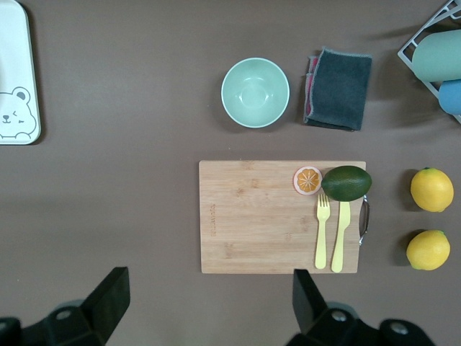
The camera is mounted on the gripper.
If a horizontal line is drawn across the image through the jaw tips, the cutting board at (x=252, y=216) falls above it.
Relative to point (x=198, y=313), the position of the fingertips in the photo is higher.
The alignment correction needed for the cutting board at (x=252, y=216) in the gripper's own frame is 6 cm to the right and 7 cm down.
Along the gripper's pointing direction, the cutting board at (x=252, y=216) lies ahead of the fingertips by 40 cm.
